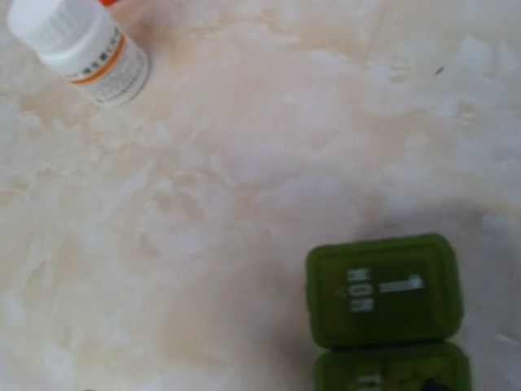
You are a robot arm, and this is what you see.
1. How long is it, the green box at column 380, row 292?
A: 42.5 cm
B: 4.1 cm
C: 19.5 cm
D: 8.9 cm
B
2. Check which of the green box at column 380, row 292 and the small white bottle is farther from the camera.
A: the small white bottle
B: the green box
A
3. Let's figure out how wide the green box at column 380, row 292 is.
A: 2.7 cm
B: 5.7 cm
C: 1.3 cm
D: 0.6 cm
A
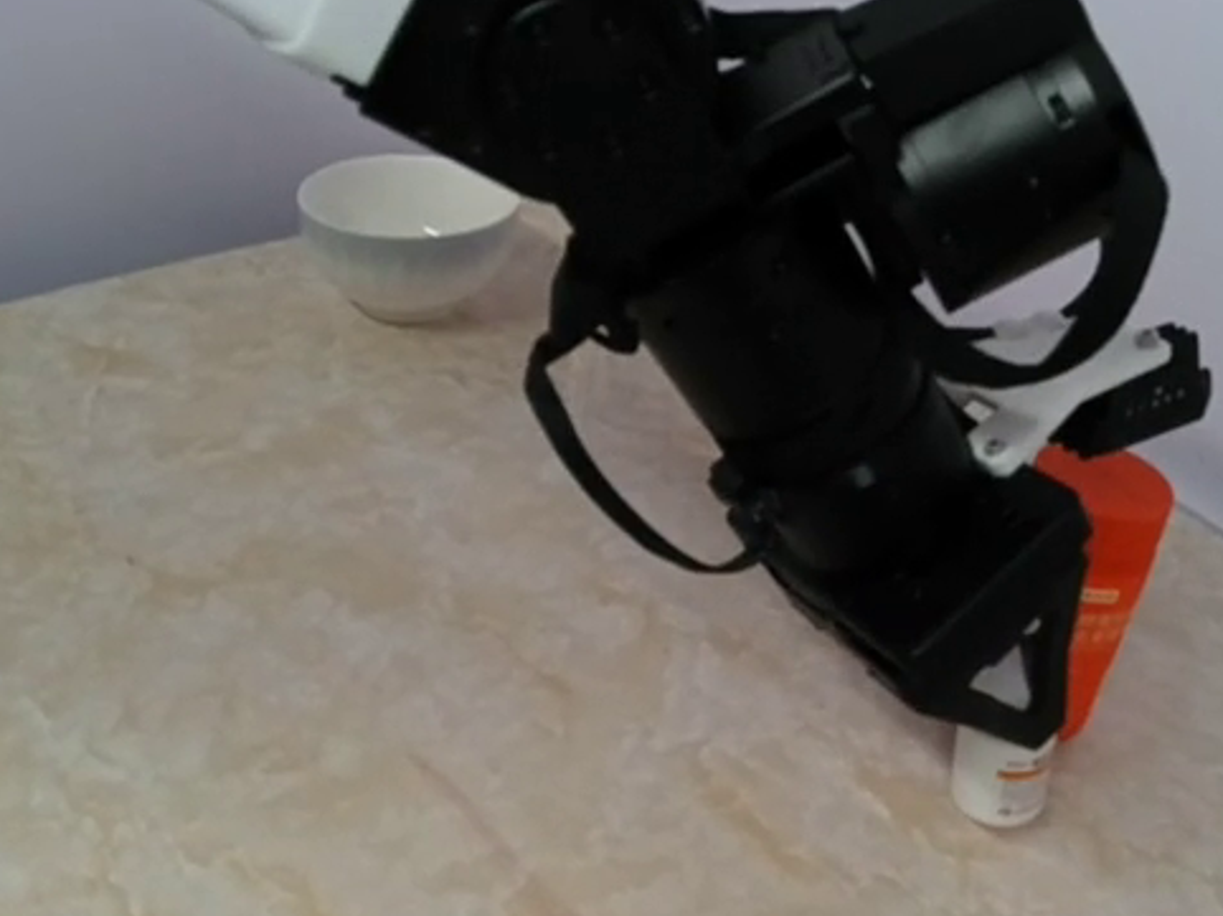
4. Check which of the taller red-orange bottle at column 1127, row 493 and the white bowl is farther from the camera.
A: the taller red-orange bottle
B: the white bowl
B
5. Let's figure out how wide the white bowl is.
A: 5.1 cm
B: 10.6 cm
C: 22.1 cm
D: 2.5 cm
B
